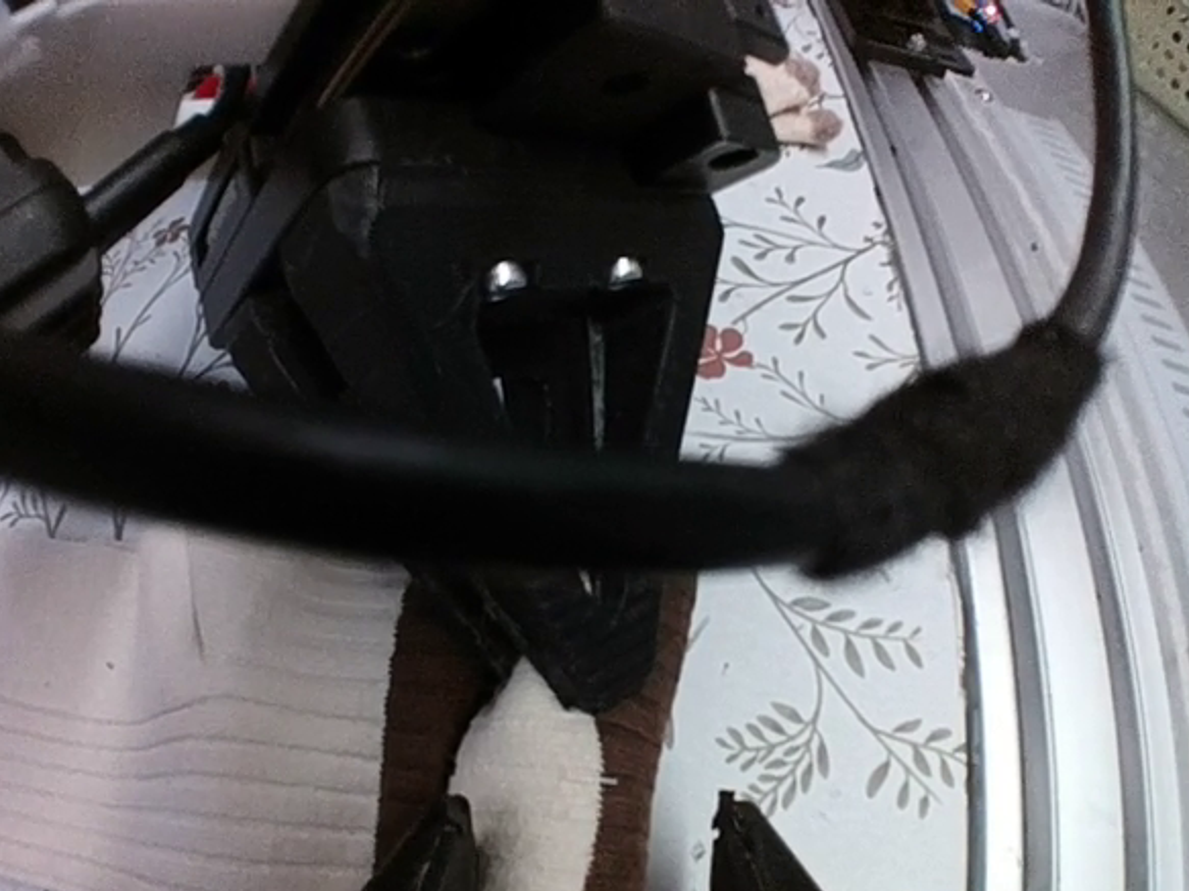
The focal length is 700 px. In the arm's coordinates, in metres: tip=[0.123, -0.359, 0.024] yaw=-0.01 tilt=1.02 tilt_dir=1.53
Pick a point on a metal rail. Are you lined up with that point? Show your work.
Metal rail: at (1086, 673)
Where the gripper would land, going straight down: (591, 831)
Error right in the picture ≈ 0.114 m
Error up in the picture ≈ 0.024 m
Picture right, in the arm's axes = (cos(yaw), sin(yaw)) = (cos(-0.01), sin(-0.01)) = (1.000, -0.010)
Picture up, in the arm's axes = (-sin(yaw), cos(yaw)) = (0.010, 1.000)
Move = error right × picture right + error up × picture up = 0.114 × (1.000, -0.010) + 0.024 × (0.010, 1.000) = (0.114, 0.023) m
New position = tip + move = (0.123, -0.359) + (0.114, 0.023) = (0.237, -0.336) m
Length of the move = √(0.114² + 0.023²) = 0.116 m
Lined up (within 0.02 m)? 0.116 ≥ 0.02, so no
